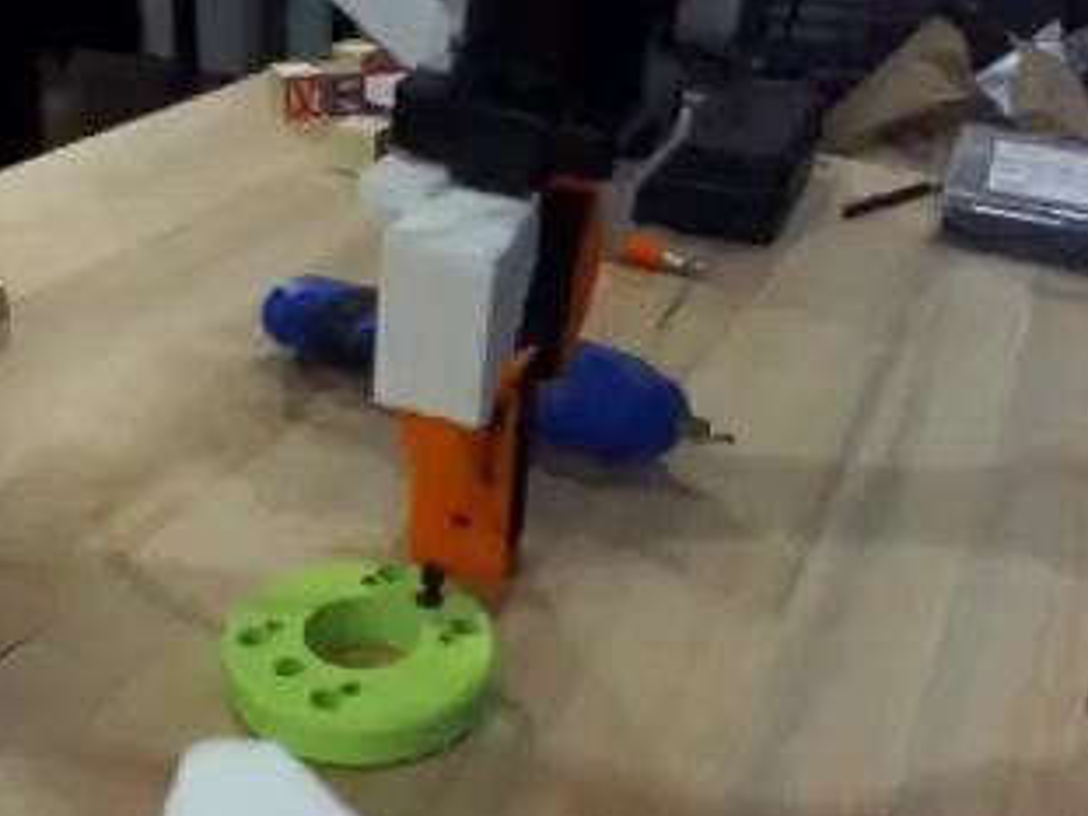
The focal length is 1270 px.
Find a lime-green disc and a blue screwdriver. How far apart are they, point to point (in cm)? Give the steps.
Lime-green disc: pixel (362, 670), depth: about 40.0 cm
Blue screwdriver: pixel (617, 415), depth: about 52.7 cm
Gap in the image plane: about 13.2 cm
Depth gap = 52.7 - 40.0 = 12.7 cm
Distance = sqrt(gap in the image plane^2 + depth gap^2) = sqrt(13.2^2 + 12.7^2) = 18.3 cm
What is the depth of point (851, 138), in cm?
147.2
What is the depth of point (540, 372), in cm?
42.3
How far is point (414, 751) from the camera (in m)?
0.393
